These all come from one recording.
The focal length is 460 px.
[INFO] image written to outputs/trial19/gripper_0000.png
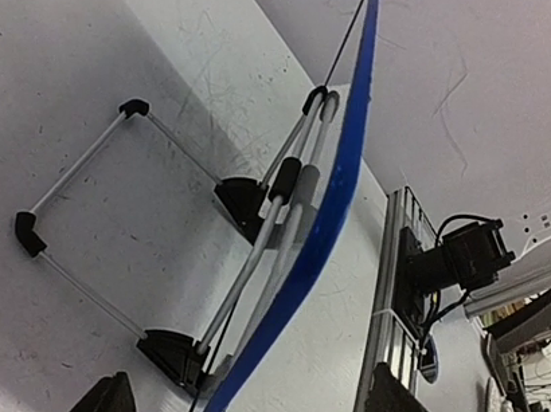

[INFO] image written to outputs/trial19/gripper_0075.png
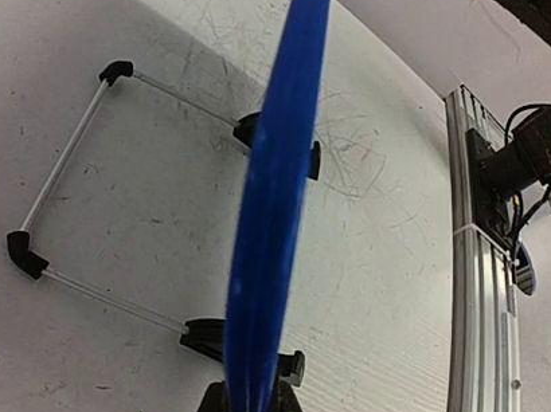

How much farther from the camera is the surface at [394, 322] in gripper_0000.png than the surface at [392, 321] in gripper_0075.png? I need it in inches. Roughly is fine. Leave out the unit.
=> 8
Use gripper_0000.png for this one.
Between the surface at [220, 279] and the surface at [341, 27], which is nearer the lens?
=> surface at [220, 279]
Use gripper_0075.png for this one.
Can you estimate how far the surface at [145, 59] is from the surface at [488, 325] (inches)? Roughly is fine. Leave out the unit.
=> 16
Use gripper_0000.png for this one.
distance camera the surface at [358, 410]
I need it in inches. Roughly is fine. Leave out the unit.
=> 17
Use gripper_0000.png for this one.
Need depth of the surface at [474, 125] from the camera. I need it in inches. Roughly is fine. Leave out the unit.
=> 27
